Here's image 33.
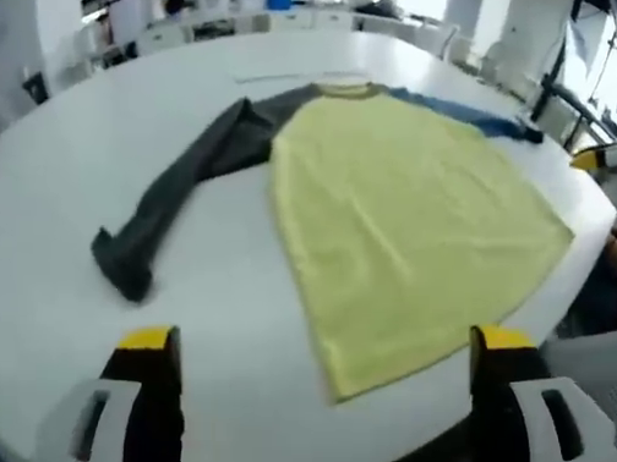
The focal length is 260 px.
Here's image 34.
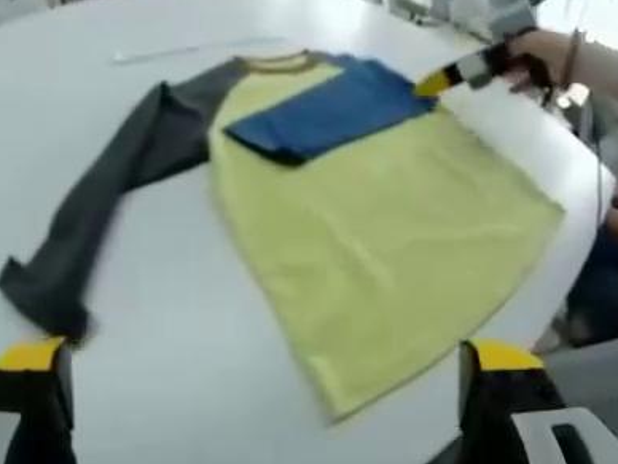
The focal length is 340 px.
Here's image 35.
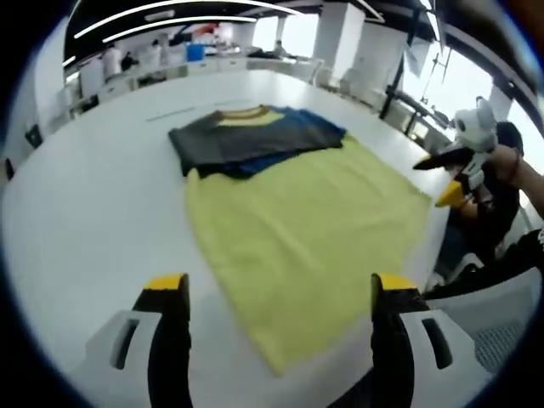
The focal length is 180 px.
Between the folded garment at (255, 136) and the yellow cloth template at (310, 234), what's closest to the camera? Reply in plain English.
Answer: Depth-wise, of the folded garment at (255, 136) and the yellow cloth template at (310, 234), the nearer is the yellow cloth template.
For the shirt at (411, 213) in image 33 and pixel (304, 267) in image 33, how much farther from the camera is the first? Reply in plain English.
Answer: Depth-wise, the shirt at (411, 213) in image 33 exceeds pixel (304, 267) in image 33 by 3.6 centimetres.
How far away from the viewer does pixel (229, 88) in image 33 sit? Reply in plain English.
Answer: The distance from the camera to pixel (229, 88) in image 33 is 40.6 centimetres.
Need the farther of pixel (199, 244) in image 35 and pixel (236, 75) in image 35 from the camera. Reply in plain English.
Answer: Between pixel (199, 244) in image 35 and pixel (236, 75) in image 35, the more distant from the lens is pixel (236, 75) in image 35.
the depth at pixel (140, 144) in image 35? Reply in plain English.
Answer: The camera is separated from pixel (140, 144) in image 35 by 24.9 centimetres.
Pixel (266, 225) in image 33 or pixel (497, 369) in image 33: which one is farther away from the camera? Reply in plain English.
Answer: Between pixel (266, 225) in image 33 and pixel (497, 369) in image 33, the greater distance from the camera belongs to pixel (266, 225) in image 33.
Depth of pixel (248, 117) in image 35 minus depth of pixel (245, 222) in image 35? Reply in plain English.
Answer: Along the viewing axis, pixel (248, 117) in image 35 lies beyond pixel (245, 222) in image 35 by 17.1 centimetres.
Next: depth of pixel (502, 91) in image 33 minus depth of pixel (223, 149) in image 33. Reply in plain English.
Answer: Measured from the camera, pixel (502, 91) in image 33 sits behind pixel (223, 149) in image 33 by 261.2 centimetres.
